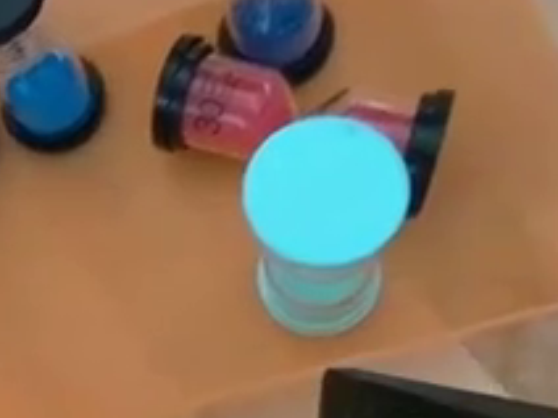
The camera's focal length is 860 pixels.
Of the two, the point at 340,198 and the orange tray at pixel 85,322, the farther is the orange tray at pixel 85,322.
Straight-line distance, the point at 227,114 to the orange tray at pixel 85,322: 0.099 m.
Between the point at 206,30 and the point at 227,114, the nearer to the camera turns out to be the point at 227,114.
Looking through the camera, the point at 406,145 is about 0.312 m away.
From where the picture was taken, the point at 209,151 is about 0.339 m away.
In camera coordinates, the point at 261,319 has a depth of 0.334 m.
